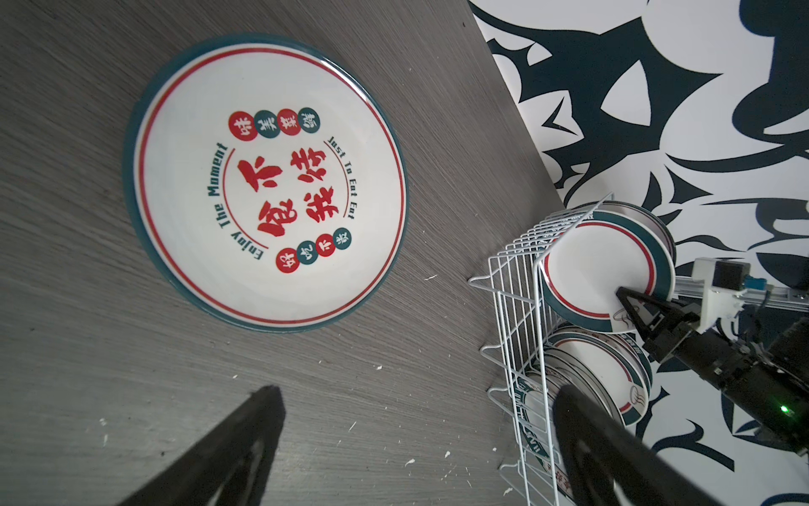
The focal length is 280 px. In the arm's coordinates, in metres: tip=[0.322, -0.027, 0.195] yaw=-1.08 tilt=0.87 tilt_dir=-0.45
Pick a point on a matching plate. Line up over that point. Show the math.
Matching plate: at (266, 183)
Going straight down, the gripper lands at: (275, 322)
Offset right in the image ≈ 0.000 m
Offset up in the image ≈ 0.091 m
Image right, in the arm's axes = (cos(yaw), sin(yaw)) = (cos(-1.08), sin(-1.08)) = (0.471, -0.882)
Image up, in the arm's axes = (-sin(yaw), cos(yaw)) = (0.882, 0.471)
Move = offset right × image right + offset up × image up = 0.000 × (0.471, -0.882) + 0.091 × (0.882, 0.471) = (0.080, 0.043) m
Goal = tip + move = (0.322, -0.027) + (0.080, 0.043) = (0.402, 0.016) m
Length of the move = √(0.080² + 0.043²) = 0.091 m
Lined up to begin with (within 0.02 m)? 0.091 ≥ 0.02, so no
